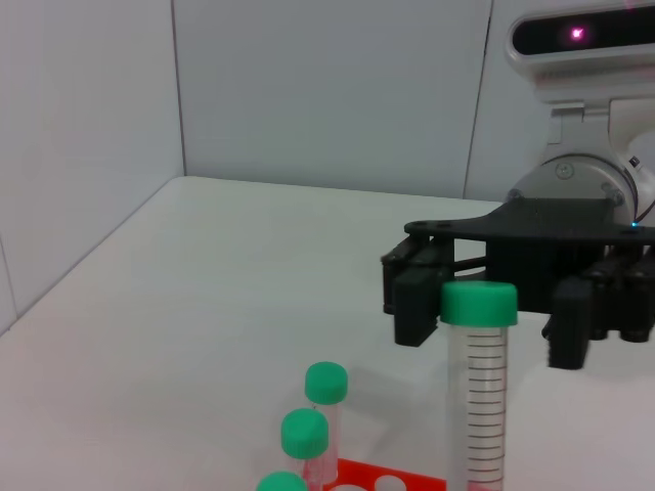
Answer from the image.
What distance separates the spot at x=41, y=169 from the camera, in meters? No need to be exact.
approx. 0.54 meters
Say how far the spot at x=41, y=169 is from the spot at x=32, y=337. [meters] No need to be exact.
approx. 0.14 meters
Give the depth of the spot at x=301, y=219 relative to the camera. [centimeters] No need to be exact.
approx. 74 centimeters
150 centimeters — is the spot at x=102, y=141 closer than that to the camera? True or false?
true
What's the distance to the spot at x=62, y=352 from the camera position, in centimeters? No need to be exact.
approx. 49 centimeters
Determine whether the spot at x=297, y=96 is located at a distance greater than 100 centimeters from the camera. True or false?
false
